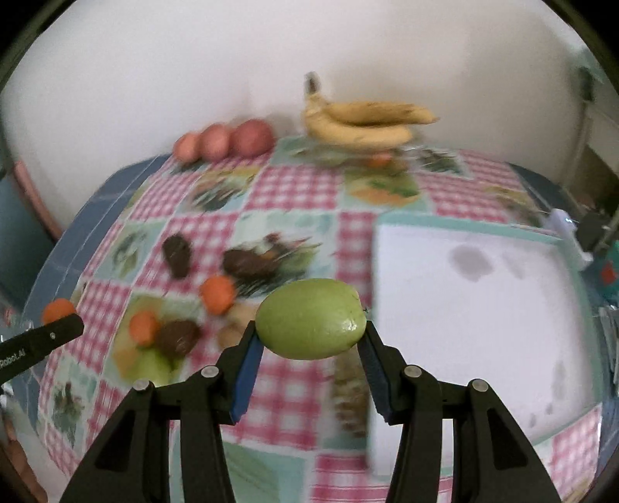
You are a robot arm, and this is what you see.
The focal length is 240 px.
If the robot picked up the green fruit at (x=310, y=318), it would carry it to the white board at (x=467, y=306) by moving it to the right in the frame.
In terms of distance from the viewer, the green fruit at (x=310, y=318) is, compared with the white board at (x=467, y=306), closer.
